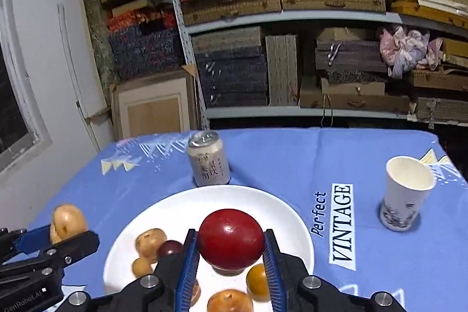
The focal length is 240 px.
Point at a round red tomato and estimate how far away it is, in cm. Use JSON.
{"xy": [231, 241], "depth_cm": 10.4}
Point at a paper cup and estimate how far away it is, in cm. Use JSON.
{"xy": [410, 180], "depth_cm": 25.0}
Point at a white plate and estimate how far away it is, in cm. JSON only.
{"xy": [178, 212], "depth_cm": 36.2}
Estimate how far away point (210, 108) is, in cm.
142.8
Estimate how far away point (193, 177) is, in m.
0.473
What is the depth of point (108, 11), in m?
1.281
